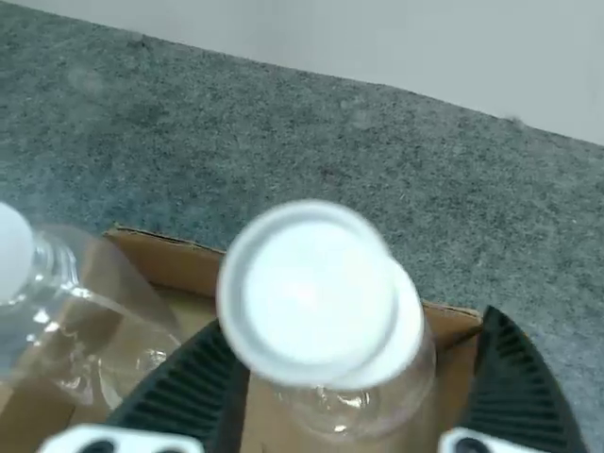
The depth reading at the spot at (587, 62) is 208 millimetres.
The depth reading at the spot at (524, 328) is 191 millimetres.
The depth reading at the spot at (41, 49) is 266 millimetres.
